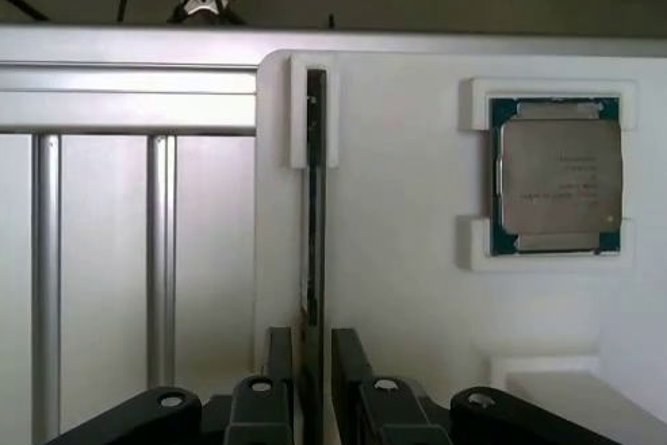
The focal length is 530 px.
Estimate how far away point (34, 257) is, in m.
0.18
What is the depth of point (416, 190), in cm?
18.4
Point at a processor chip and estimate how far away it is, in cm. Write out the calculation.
Location: (555, 146)
Edge pixels: (556, 99), (556, 250)
Size in the image = 250 − 99 = 151 px
Real size ≈ 5.0 cm
Depth = focal length × real size / size in the image = 530 × 5.0 / 151 = 17.5 cm
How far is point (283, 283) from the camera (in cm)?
18.3
